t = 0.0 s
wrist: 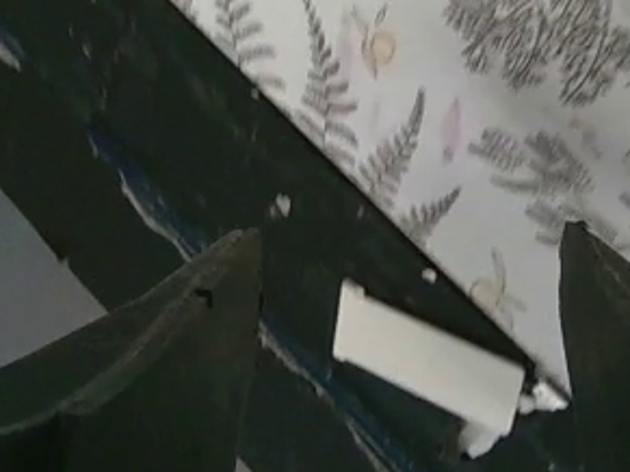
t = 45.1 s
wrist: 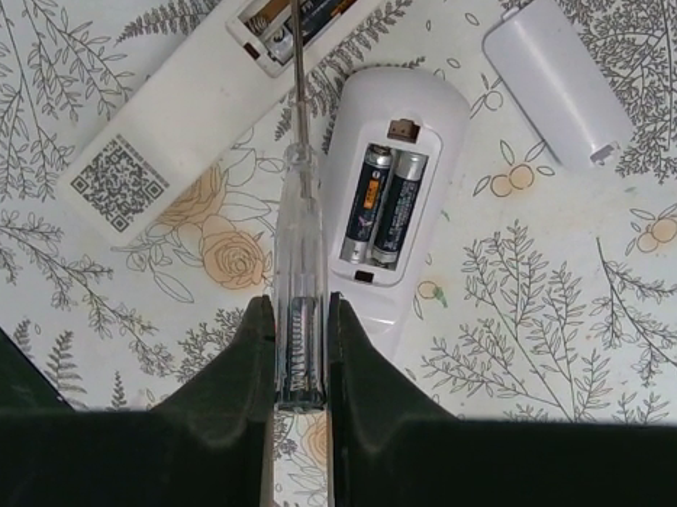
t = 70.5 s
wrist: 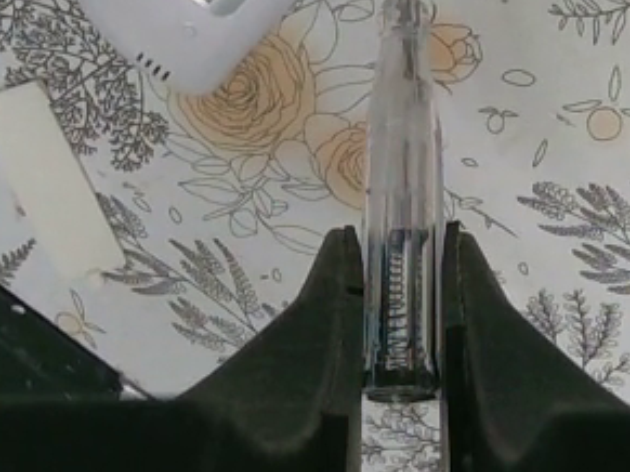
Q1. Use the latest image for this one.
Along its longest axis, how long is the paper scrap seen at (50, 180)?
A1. My estimate is 6.1 centimetres.

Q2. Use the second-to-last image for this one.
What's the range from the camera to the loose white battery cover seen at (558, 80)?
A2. Close to 19.4 centimetres.

